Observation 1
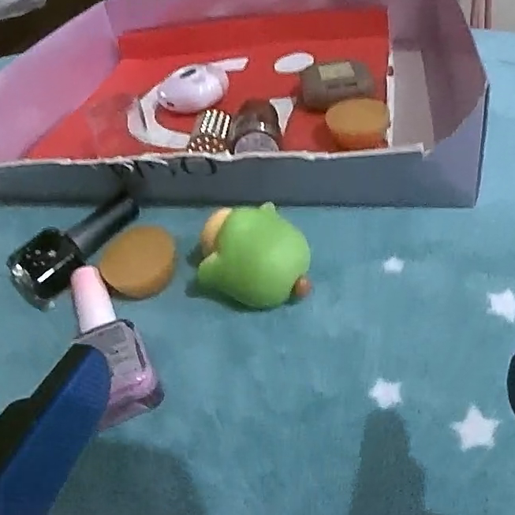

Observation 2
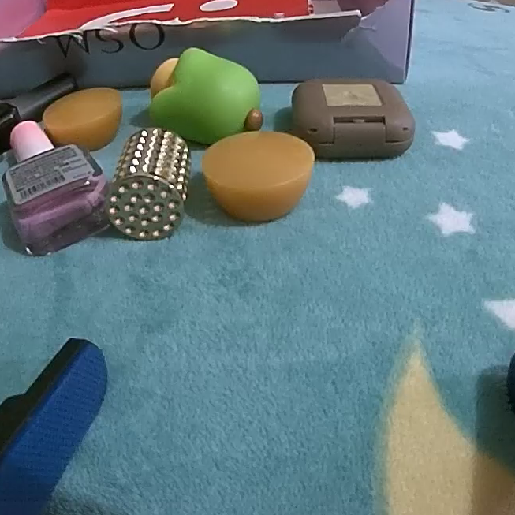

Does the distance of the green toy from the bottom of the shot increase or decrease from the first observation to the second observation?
Increase
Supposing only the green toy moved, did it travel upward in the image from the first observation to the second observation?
Yes
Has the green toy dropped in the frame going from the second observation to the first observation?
Yes
